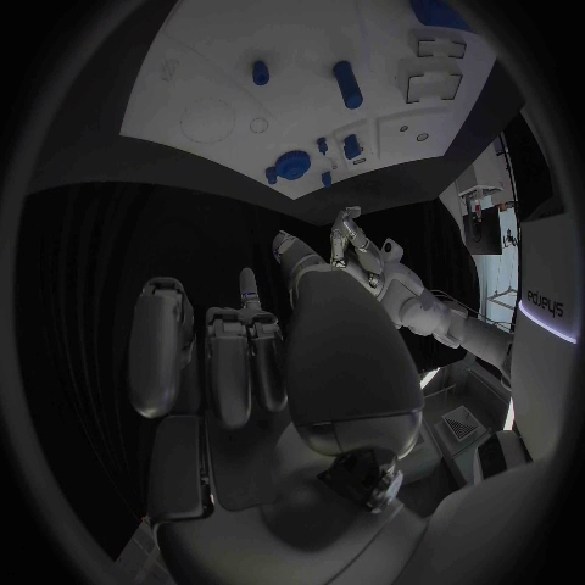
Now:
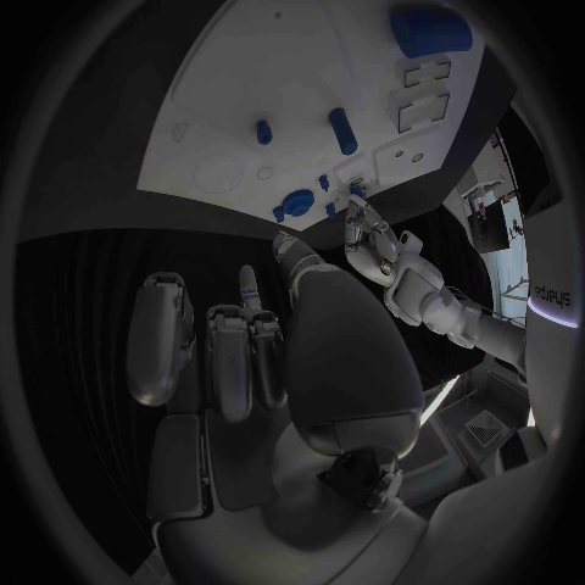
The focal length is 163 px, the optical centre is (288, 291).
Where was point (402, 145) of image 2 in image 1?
[408, 120]
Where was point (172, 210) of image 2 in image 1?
[157, 161]
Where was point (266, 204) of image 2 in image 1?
[258, 162]
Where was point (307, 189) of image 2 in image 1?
[304, 151]
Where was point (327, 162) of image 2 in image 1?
[327, 122]
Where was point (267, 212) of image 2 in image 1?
[259, 172]
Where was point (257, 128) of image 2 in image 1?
[254, 70]
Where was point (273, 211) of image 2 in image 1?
[265, 171]
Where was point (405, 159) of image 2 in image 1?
[409, 135]
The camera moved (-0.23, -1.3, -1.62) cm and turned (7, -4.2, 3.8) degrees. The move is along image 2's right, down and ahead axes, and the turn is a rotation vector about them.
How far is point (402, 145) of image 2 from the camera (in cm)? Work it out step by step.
Same point in image 1: (408, 120)
Lens distortion: too large to triangulate
Depth by eye ≈ 17.2 cm
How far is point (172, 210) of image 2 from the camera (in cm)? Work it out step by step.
Same point in image 1: (157, 161)
Lens distortion: too large to triangulate
Depth by eye ≈ 19.9 cm
